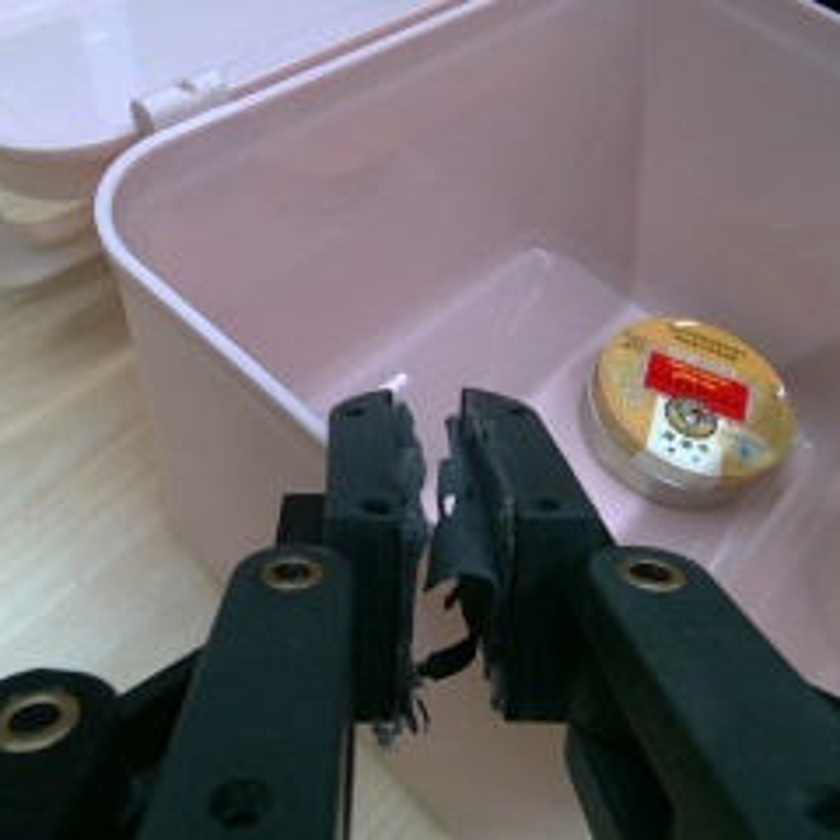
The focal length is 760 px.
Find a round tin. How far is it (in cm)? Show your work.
Position in the image: (687, 407)
Endpoints: (600, 363), (774, 467)
Size in the image = √((774 − 600)² + (467 − 363)²) = 203 px
True size ≈ 6.6 cm
Distance from the camera = focal length × true size / size in the image = 760 × 6.6 / 203 = 24.7 cm
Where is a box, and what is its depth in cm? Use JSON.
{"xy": [568, 166], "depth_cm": 29.2}
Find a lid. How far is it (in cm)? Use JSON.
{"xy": [33, 71], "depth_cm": 23.0}
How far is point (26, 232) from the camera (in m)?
0.25
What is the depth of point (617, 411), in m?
0.26
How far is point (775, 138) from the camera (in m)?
0.24
